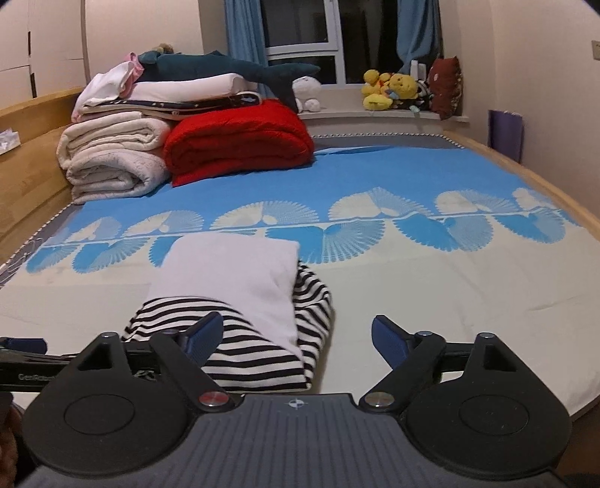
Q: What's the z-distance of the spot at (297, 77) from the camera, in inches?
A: The spot at (297, 77) sits about 38.9 inches away.
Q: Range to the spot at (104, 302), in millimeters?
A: It's 486 millimeters away.
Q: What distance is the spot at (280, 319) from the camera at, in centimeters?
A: Roughly 34.5 centimeters from the viewpoint.
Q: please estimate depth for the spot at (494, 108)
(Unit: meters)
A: Approximately 1.183 meters.
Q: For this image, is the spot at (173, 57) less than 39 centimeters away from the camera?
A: no
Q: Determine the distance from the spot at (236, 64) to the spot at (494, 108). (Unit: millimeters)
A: Close to 1426 millimeters.
